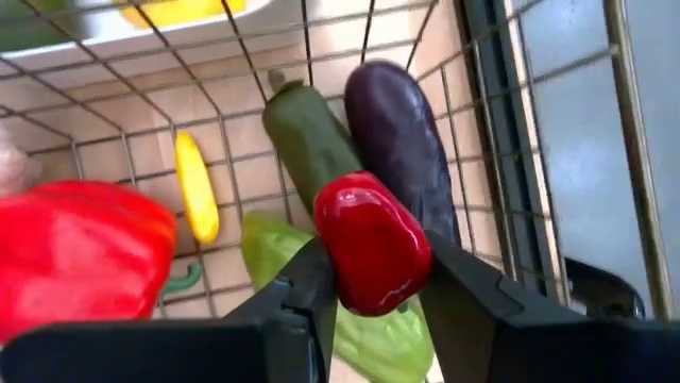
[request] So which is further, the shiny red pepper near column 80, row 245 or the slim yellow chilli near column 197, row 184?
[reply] The slim yellow chilli.
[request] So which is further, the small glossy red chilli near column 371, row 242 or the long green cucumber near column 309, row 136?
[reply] The long green cucumber.
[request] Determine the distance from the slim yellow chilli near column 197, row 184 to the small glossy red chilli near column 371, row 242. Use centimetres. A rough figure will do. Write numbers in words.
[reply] Fourteen centimetres.
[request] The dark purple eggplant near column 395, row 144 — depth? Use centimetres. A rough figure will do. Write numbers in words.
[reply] Seventeen centimetres.
